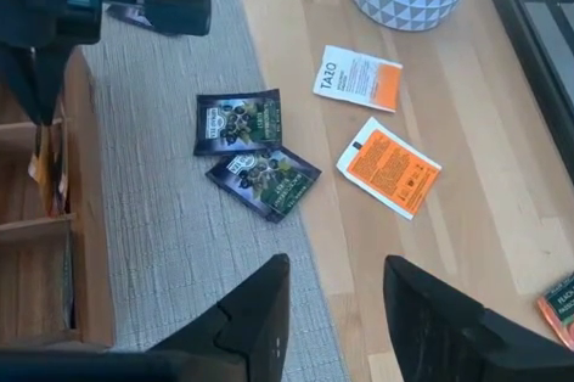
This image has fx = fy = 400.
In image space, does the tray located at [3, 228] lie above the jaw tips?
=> Yes.
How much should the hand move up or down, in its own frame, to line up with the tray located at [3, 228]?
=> It's 3.8 centimetres down.
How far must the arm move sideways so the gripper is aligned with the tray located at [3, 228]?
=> 19.7 centimetres to the left, more or less.
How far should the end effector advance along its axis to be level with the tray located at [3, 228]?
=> 13.2 centimetres or so.
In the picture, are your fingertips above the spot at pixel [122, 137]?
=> No.
